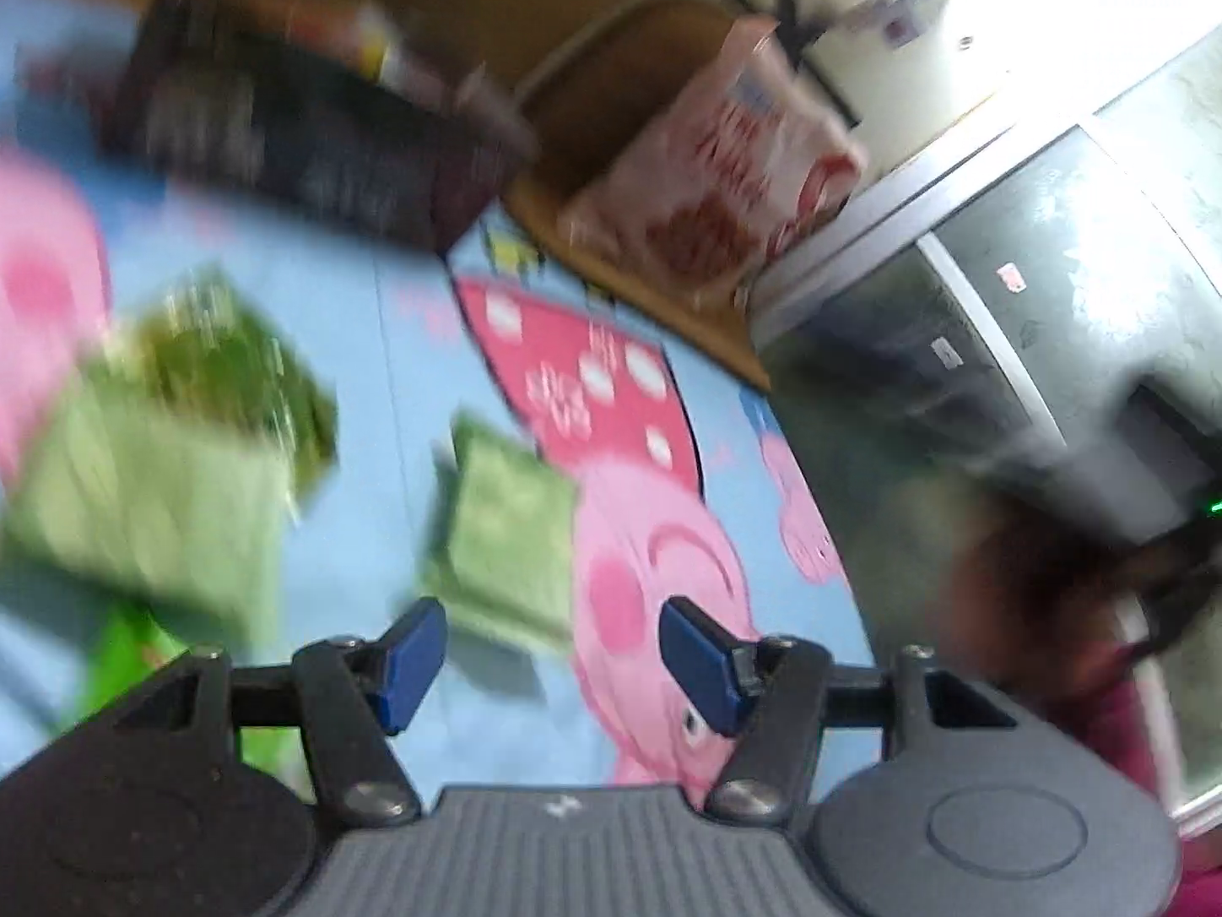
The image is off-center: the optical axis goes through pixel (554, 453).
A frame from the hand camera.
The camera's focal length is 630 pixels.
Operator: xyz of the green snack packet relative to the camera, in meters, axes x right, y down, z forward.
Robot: (-0.022, 0.028, 0.224)
